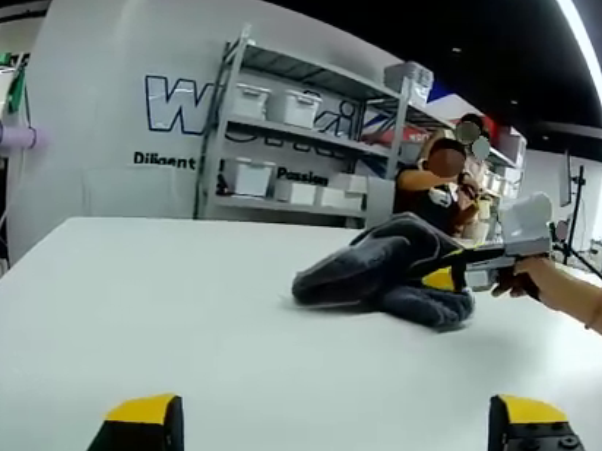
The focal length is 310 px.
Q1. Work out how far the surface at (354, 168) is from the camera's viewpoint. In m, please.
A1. 3.710 m

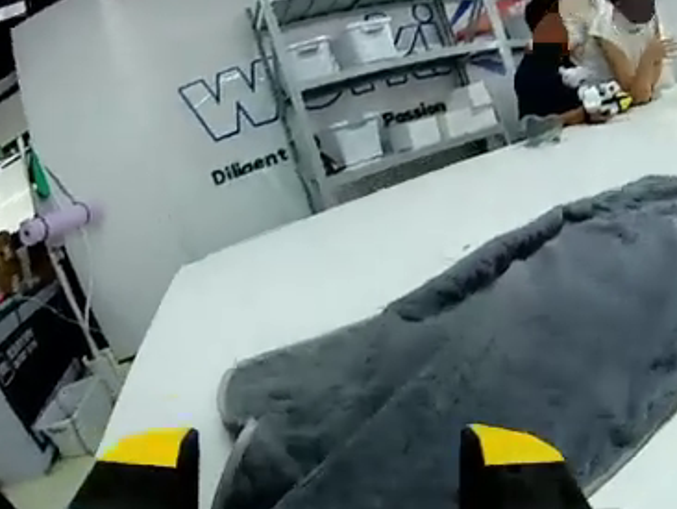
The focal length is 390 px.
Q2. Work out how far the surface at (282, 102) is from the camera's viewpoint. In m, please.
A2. 2.468 m

